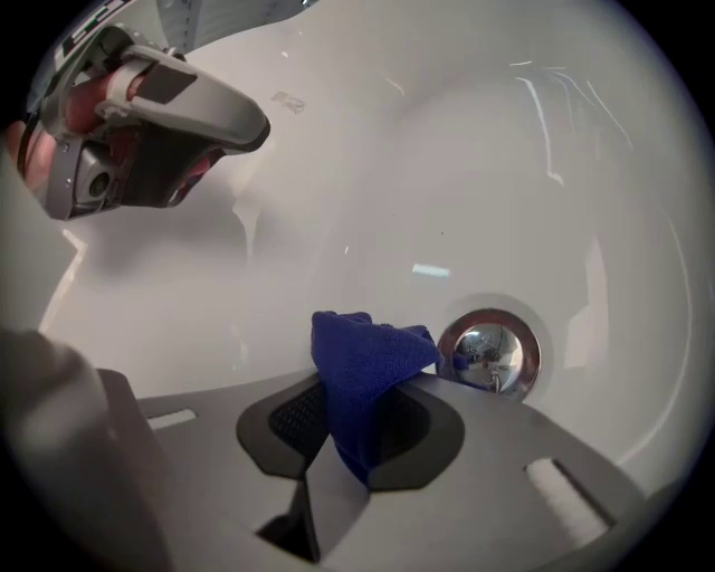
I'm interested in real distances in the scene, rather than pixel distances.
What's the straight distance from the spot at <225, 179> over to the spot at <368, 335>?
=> approx. 0.237 meters
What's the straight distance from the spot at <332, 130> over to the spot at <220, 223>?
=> approx. 0.261 meters
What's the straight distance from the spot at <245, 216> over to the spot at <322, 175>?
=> approx. 0.133 meters
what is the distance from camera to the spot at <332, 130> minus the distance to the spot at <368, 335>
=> approx. 0.162 meters
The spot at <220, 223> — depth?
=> approx. 0.150 meters
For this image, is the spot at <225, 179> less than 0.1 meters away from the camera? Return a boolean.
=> false
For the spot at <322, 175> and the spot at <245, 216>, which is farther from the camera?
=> the spot at <322, 175>
